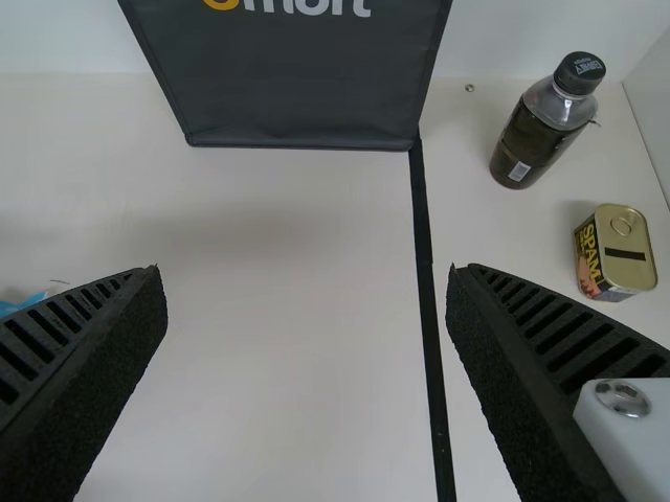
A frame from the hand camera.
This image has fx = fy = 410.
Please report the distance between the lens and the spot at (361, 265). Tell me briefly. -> The depth at the spot at (361, 265) is 471 millimeters.
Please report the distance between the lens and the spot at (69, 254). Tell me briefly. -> The depth at the spot at (69, 254) is 471 millimeters.
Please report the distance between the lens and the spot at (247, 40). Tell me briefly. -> The depth at the spot at (247, 40) is 401 millimeters.
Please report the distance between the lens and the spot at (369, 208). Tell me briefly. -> The depth at the spot at (369, 208) is 502 millimeters.
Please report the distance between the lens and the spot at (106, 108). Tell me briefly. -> The depth at the spot at (106, 108) is 565 millimeters.
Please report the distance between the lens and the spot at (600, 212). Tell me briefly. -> The depth at the spot at (600, 212) is 452 millimeters.
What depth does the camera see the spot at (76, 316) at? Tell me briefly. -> The spot at (76, 316) sits 87 millimeters from the camera.
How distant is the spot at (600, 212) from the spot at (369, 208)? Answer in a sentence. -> The spot at (369, 208) and the spot at (600, 212) sit about 258 millimeters from each other.
